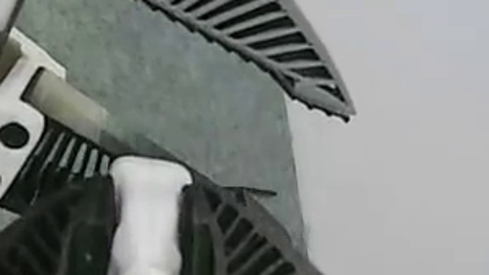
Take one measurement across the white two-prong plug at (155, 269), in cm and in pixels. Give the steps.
True size ≈ 1.1 cm
Opposite edges: (112, 269), (181, 269)
Apparent size = 181 - 112 = 69 px
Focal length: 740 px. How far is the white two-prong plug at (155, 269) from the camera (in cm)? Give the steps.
Depth = focal length × true size / apparent size = 740 × 1.1 / 69 = 11.8 cm
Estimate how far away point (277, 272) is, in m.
0.11
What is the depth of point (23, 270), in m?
0.10
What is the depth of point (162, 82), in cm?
48.2
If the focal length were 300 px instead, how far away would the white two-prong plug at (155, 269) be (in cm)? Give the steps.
Depth = focal length × true size / apparent size = 300 × 1.1 / 69 = 4.8 cm
